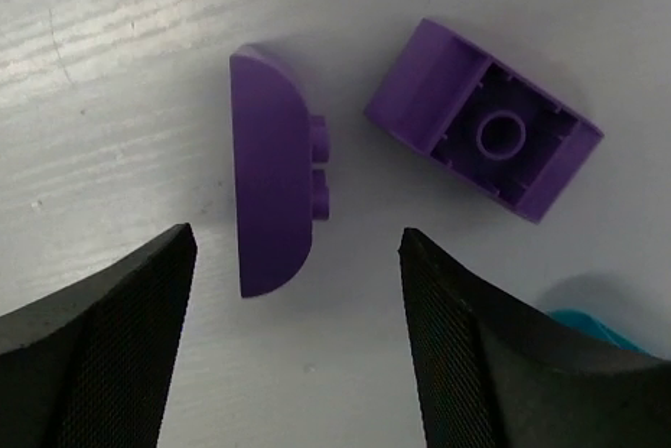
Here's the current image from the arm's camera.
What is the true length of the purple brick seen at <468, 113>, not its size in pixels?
Probably 5.6 cm.
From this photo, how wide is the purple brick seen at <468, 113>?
Around 2.9 cm, I'd say.
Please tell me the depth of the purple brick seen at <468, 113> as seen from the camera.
Close to 14.5 cm.
